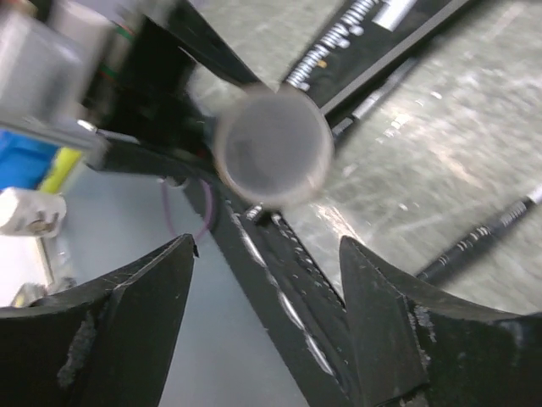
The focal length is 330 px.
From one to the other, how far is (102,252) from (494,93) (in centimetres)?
75.3

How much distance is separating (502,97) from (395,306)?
0.390 m

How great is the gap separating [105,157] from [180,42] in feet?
0.267

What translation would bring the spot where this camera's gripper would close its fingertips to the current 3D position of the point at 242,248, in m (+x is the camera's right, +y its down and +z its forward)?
(-0.048, 0.054, 0.367)

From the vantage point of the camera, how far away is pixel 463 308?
0.237ft

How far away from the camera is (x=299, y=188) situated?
19.6cm

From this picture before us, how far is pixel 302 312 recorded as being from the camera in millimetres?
445

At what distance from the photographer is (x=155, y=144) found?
0.228m

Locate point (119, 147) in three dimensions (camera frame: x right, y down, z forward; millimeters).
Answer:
(-94, -32, 199)

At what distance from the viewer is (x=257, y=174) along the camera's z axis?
189 mm

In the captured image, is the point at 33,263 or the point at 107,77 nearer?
the point at 107,77

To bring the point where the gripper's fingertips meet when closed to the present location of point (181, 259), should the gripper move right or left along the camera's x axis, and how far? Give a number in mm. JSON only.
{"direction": "left", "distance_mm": 32}

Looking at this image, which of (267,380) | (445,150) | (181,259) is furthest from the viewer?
(267,380)

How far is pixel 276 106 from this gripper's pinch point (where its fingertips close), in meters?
0.079

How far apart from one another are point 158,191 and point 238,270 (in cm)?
25.6

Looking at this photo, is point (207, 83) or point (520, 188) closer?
point (520, 188)

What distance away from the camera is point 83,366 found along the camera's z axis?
0.215 feet

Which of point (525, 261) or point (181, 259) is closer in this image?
point (181, 259)

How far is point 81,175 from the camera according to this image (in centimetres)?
82.9

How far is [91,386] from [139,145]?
6.63 inches

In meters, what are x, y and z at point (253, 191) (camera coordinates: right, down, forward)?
(-0.014, -0.006, 0.190)

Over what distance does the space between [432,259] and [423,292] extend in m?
0.326

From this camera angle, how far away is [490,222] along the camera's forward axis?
0.343m

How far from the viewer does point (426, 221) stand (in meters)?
0.386

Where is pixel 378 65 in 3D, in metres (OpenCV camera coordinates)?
(0.130, -0.174, 0.424)

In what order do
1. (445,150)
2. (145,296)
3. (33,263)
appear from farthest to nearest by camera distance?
(33,263) > (445,150) > (145,296)

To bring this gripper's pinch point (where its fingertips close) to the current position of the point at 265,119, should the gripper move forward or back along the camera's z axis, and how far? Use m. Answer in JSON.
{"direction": "forward", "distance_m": 0.035}
